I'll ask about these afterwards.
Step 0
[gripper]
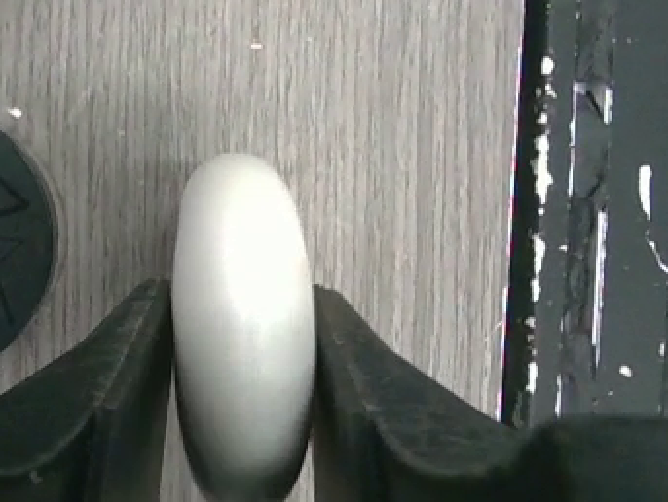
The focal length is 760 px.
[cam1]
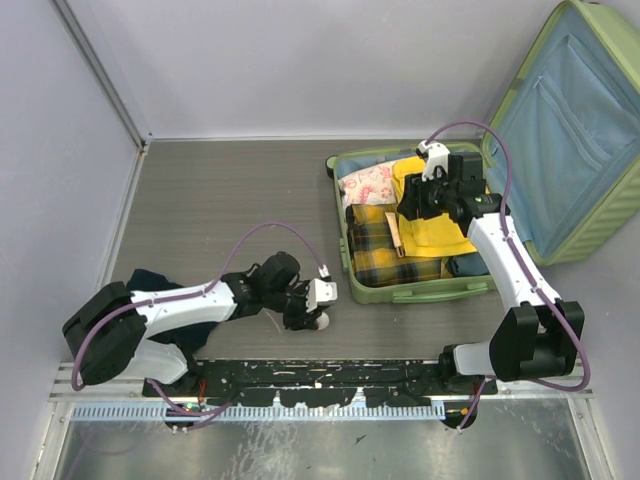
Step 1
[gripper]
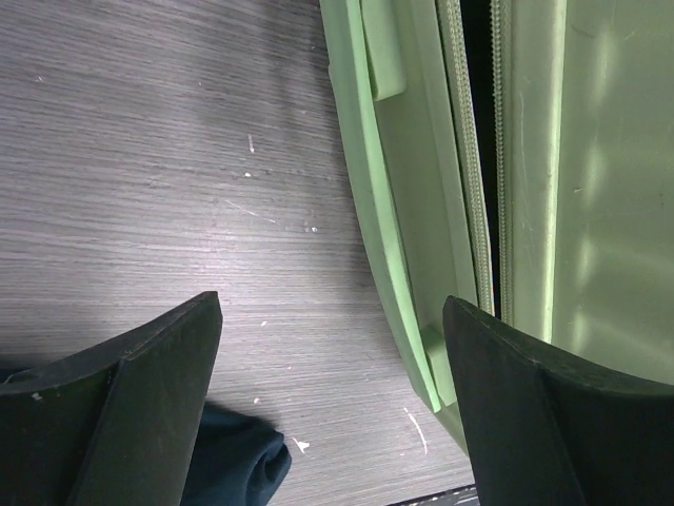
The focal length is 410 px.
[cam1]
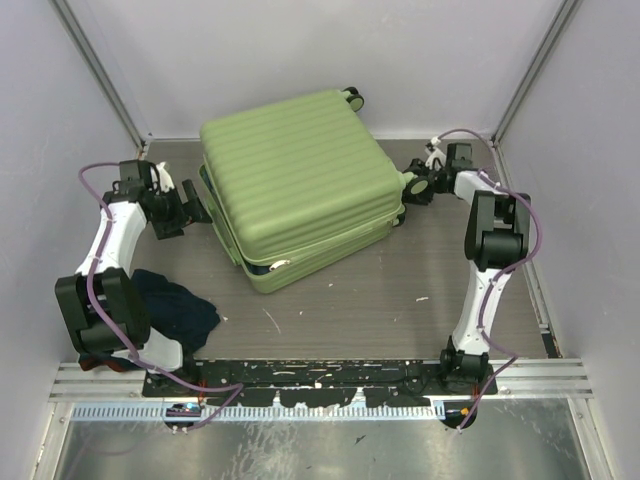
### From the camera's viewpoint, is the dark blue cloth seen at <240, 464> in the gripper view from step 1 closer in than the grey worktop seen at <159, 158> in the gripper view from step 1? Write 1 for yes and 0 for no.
0

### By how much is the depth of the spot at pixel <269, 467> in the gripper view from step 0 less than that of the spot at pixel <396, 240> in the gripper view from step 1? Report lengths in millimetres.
69

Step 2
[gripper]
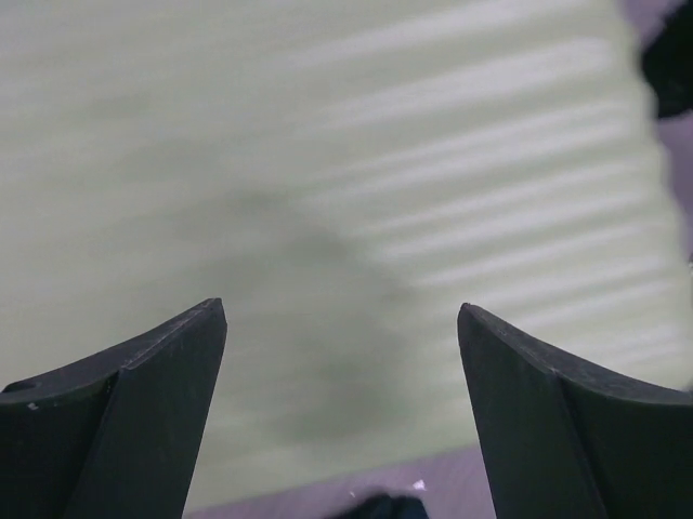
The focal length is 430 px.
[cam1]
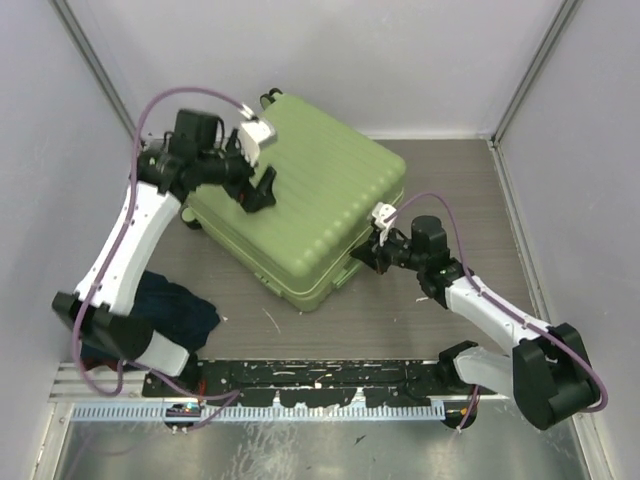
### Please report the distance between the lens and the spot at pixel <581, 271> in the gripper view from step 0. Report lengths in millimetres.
212

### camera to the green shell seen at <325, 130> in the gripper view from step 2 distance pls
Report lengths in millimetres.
450

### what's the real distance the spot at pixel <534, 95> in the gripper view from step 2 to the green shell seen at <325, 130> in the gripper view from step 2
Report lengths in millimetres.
228

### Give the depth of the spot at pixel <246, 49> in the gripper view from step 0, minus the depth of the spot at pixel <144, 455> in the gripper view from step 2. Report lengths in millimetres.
97

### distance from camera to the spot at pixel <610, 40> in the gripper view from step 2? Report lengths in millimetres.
454

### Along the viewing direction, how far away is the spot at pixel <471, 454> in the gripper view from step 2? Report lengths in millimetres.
438

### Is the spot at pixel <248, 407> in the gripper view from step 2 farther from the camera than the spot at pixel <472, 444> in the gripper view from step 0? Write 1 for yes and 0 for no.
1

